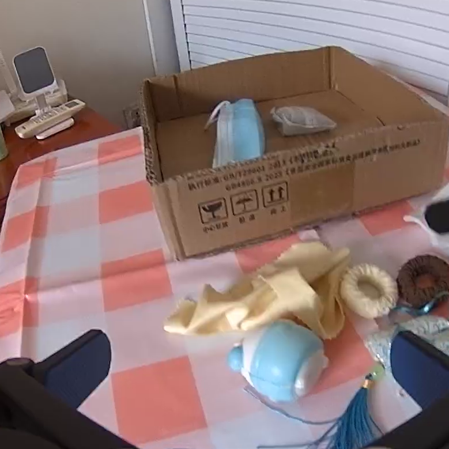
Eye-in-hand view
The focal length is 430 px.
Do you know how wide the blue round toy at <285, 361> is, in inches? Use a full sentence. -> The physical width of the blue round toy at <285, 361> comes out to 1.8 inches.
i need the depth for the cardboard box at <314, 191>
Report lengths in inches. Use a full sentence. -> The distance from the camera to the cardboard box at <314, 191> is 13.2 inches.
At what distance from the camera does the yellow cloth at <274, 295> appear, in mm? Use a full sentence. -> The yellow cloth at <274, 295> sits 274 millimeters from the camera.
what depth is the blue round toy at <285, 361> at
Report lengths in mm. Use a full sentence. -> From where the picture was taken, the blue round toy at <285, 361> is about 225 millimeters away.
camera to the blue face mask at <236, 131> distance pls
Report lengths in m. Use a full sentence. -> The z-distance from the camera to the blue face mask at <236, 131> is 0.421 meters.
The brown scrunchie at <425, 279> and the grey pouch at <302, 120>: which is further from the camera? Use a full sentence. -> Comparing the brown scrunchie at <425, 279> with the grey pouch at <302, 120>, the object at greater depth is the grey pouch.
